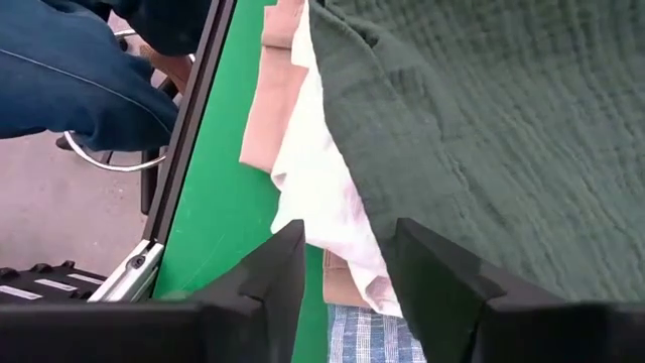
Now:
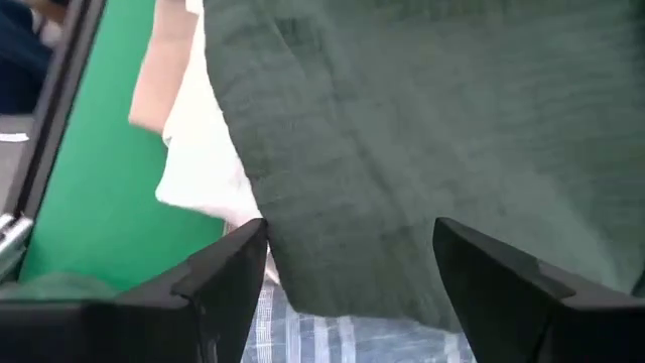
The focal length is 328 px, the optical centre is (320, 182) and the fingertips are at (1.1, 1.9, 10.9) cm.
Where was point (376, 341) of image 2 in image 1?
out of view
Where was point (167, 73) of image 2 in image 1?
[272, 118]
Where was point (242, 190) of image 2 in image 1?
[349, 227]
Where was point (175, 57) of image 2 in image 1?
[278, 104]
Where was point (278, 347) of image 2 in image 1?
out of view
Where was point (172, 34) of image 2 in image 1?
[275, 83]
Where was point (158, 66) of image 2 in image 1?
[264, 112]
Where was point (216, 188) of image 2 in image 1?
[324, 222]
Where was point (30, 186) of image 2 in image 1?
[162, 214]
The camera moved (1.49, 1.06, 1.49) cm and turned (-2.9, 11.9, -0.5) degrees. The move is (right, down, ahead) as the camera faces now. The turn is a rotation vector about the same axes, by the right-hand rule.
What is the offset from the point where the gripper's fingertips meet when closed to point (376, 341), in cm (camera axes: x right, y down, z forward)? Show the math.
In image 1: out of view, so can't triangulate
Depth by eye ≈ 19.2 cm
Right of the camera = (x - centre x) · depth / focal length = (376 - 320) · 19.2 / 328 = 3.3 cm
Down from the camera = (y - centre y) · depth / focal length = (341 - 182) · 19.2 / 328 = 9.3 cm
Offset = (right, down, depth) - fingertips = (3.3, 9.3, 19.2) - (1.1, 1.9, 10.9) = (2.2, 7.4, 8.3) cm
Between the fingers? no
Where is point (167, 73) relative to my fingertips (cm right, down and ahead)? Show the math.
In image 1: (272, 118)
Lens distortion: small
With the camera's turn undone = (272, 118) rotated by (2.9, -11.9, 0.5) degrees = (199, 96)
Disparity in x = 199 - 167 = 32 px
Pixels from centre = 199 - 320 = -121 px
Depth = (focal length · move right - pixels from centre · move ahead) / disparity = (328 · 1.49 - (-121) · 1.49) / 32 = (488.72 - (-180.29)) / 32 = 669.01 / 32 = 20.9 cm
Right of the camera = (x - centre x) · depth / focal length = (167 - 320) · 20.9 / 328 = -9.7 cm
Down from the camera = (y - centre y) · depth / focal length = (73 - 182) · 20.9 / 328 = -6.9 cm
Offset = (right, down, depth) - fingertips = (-9.7, -6.9, 20.9) - (1.1, 1.9, 10.9) = (-10.8, -8.8, 10.0) cm
Between the fingers? no
